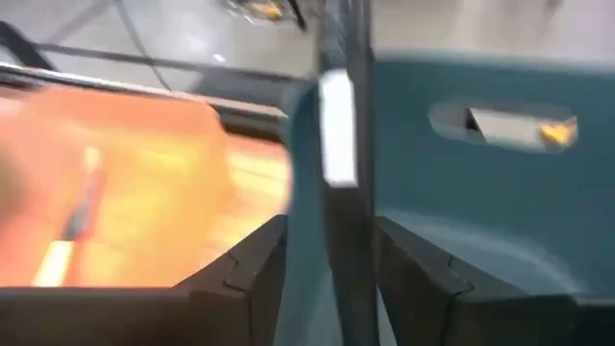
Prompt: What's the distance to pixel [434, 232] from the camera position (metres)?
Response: around 0.207 metres

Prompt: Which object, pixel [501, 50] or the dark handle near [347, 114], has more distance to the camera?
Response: pixel [501, 50]

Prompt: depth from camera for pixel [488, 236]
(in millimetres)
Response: around 197 millimetres

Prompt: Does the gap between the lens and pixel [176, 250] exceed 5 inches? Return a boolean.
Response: true

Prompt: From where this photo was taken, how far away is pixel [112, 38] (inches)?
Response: around 87.2 inches

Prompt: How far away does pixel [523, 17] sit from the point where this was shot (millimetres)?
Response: around 1747 millimetres

